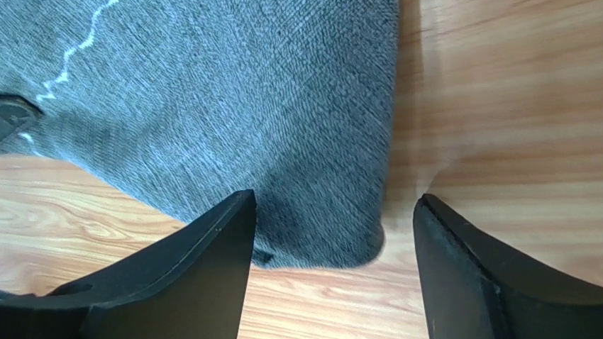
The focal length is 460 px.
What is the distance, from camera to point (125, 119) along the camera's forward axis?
0.193 m

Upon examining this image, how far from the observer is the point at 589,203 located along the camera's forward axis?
12.2cm

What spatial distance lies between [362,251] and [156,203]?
0.301ft

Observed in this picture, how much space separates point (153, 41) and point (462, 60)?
11.2cm

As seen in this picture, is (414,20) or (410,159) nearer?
(414,20)

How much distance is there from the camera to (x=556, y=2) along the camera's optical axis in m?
0.106

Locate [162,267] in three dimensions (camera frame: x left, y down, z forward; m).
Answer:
(0.026, 0.018, 0.089)

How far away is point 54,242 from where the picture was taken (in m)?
0.326

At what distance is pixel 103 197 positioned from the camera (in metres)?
0.264

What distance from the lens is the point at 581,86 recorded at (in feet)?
0.362

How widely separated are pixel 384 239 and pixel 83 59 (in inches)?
5.64

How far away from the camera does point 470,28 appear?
119 millimetres

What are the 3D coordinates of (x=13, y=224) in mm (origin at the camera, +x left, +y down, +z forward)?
(210, 40, 351)

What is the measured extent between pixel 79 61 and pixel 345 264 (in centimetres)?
13.9

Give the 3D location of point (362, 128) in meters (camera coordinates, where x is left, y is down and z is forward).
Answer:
(-0.019, -0.013, 0.140)

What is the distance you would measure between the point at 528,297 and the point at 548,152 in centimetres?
7.5

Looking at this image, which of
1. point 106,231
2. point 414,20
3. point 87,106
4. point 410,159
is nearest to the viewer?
point 414,20

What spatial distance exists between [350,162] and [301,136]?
1.8 cm

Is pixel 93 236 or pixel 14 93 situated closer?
pixel 14 93

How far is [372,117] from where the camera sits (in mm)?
137

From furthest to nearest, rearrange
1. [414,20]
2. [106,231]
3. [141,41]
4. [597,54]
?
[106,231], [141,41], [414,20], [597,54]

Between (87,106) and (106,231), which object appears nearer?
(87,106)

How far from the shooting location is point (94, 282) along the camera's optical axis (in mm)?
82
